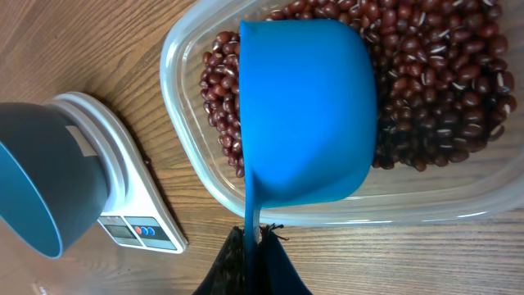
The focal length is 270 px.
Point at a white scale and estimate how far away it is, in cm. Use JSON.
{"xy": [135, 220], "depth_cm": 32.9}
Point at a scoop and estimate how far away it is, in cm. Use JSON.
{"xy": [308, 102], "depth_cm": 8.8}
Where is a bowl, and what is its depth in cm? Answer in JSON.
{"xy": [473, 188], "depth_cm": 9.8}
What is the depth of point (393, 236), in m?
0.20
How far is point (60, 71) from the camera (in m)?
0.31
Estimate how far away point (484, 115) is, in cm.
10.3
